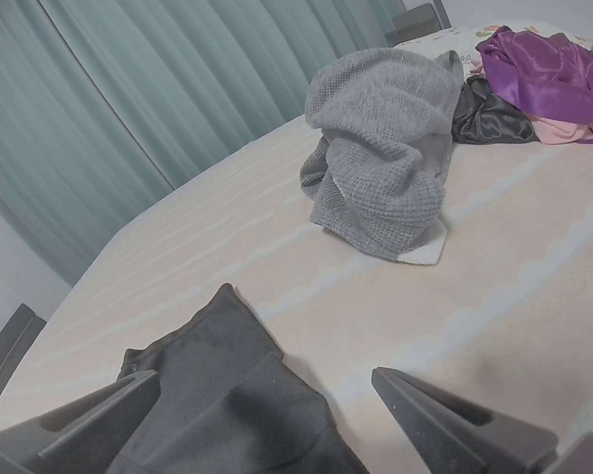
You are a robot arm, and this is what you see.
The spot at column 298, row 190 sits 32 cm from the camera.
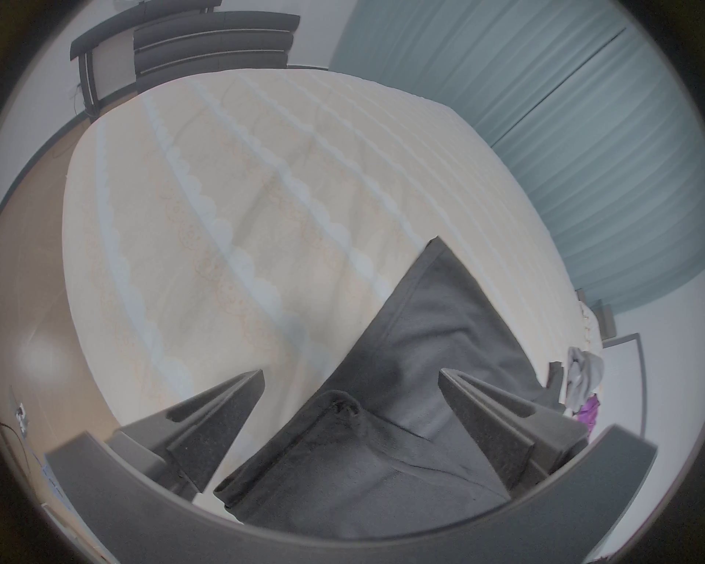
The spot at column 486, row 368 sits 18 cm from the camera.
